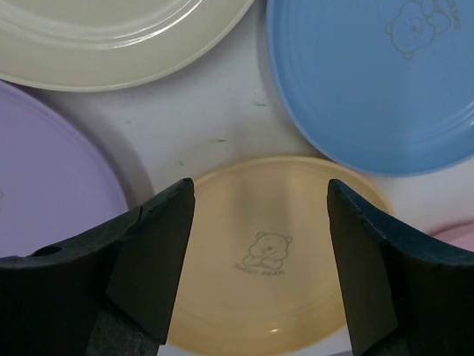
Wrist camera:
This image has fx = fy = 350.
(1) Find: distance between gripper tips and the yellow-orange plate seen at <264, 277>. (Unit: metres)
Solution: The yellow-orange plate seen at <264, 277> is located 0.162 m from the end effector's fingertips.
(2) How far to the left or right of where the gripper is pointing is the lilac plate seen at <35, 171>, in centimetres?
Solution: To be in line with the lilac plate seen at <35, 171>, the fingertips should slide 13.9 cm left.
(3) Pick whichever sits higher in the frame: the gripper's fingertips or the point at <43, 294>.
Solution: The gripper's fingertips are higher in the frame.
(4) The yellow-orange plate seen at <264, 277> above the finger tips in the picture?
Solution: No.
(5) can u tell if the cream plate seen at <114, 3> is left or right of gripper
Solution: To line up with the cream plate seen at <114, 3>, the gripper must shift left.
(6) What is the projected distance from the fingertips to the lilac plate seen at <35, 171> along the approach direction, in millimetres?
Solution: The remaining forward travel before the fingers are even with the lilac plate seen at <35, 171> is 38 mm.
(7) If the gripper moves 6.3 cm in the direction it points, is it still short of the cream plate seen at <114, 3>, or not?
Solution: yes
